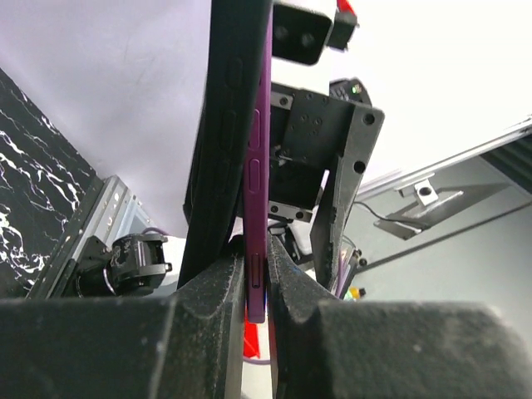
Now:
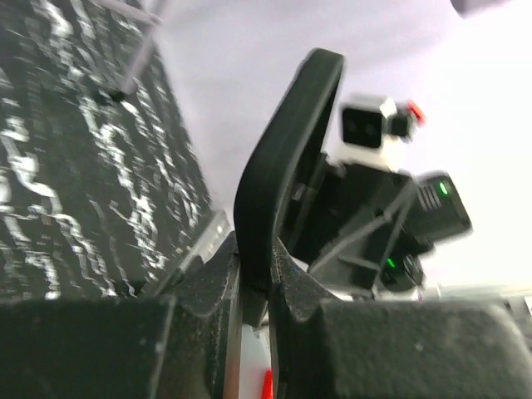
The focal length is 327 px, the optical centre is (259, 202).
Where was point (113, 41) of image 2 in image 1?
out of view
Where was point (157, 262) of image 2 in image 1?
[37, 265]
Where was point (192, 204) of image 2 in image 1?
[69, 184]
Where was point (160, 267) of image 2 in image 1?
[41, 268]
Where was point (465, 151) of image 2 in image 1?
[336, 57]
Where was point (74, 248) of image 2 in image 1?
out of view
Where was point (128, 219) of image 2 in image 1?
out of view
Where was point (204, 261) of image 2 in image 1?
[106, 241]
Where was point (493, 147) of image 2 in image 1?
[361, 47]
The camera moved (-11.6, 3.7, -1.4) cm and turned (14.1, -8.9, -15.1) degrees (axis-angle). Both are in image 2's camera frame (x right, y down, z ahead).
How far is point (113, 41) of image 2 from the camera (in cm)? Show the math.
In image 1: out of view, so can't triangulate
Depth ≈ 48.6 cm
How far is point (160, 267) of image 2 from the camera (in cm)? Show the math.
In image 1: (41, 268)
Lens distortion: small
Without the rotation = (41, 268) rotated by (-14.1, 8.9, 15.1) degrees = (78, 294)
Parallax in x = 78 - 160 = -82 px
Pixels from centre = 78 - 259 = -181 px
Depth = (focal length × move right - pixels from centre × move ahead) / parallax = (327 × (-11.6) - (-181) × (-1.4)) / (-82) = (-3793.2 - 253.4) / (-82) = -4046.6 / (-82) = 49.3 cm
